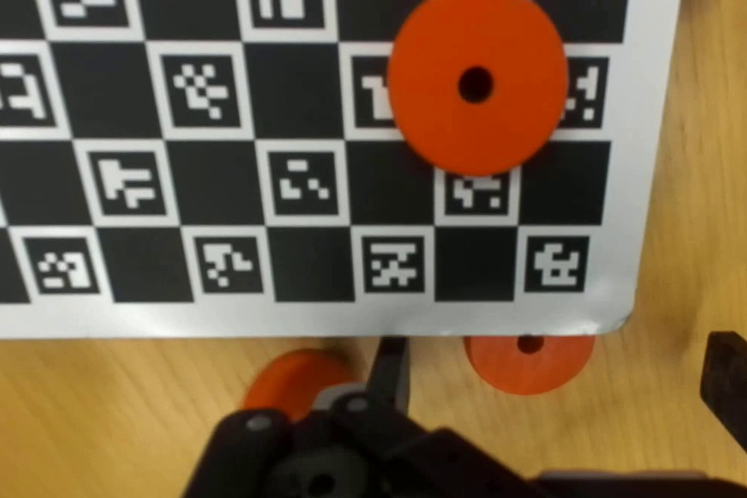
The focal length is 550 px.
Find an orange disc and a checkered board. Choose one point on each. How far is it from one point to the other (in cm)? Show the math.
Orange disc: at (477, 62), depth ≈ 11.0 cm
Checkered board: at (209, 201), depth ≈ 12.9 cm
Gap across the image ≈ 6.7 cm
Depth gap = 12.9 - 11.0 = 1.9 cm
Straight-line distance = sqrt(gap across the image^2 + depth gap^2) = sqrt(6.7^2 + 1.9^2) = 7.0 cm
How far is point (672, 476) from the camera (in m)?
0.097
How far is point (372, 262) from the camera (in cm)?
13.5
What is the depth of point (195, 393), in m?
0.163
